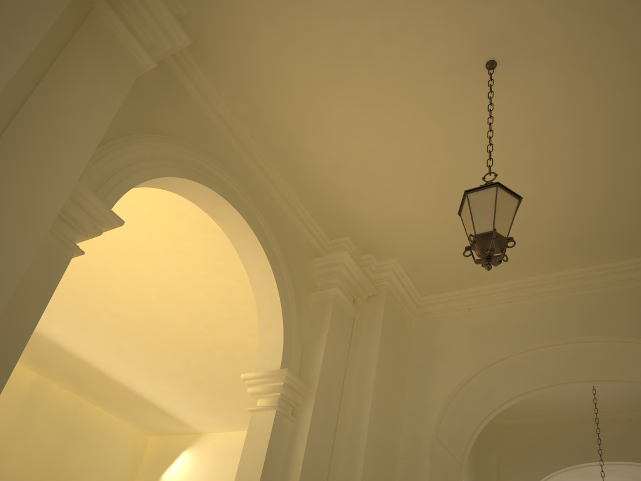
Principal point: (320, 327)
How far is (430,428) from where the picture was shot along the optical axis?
7.55 m

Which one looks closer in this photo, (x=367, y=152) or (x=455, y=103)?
(x=455, y=103)

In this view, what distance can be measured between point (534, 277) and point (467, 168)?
2.22 m

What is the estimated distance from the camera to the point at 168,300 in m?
10.3

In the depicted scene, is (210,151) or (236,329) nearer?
(210,151)

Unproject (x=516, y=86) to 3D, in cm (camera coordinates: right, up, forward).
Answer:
(195, 241, 545)

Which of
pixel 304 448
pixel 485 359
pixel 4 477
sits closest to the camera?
pixel 304 448

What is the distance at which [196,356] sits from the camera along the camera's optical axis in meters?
12.0

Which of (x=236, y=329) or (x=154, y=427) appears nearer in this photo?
(x=236, y=329)

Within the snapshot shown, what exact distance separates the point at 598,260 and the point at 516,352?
1.62m

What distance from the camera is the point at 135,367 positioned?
43.0 ft

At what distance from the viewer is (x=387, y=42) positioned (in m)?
5.31

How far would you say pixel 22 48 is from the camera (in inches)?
140

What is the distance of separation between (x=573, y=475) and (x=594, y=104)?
26.0 ft

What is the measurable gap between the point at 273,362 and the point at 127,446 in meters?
11.8

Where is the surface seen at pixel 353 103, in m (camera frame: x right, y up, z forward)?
(0.36, 2.43, 5.93)

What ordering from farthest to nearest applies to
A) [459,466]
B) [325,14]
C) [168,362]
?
1. [168,362]
2. [459,466]
3. [325,14]

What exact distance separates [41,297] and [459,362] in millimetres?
5647

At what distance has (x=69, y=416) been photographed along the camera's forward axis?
15183 mm

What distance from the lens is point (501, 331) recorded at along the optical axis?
7.81 m

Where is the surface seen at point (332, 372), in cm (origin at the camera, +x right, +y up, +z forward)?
(16, -57, 699)

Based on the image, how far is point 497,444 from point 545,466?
106cm

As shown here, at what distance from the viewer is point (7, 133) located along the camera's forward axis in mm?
3683
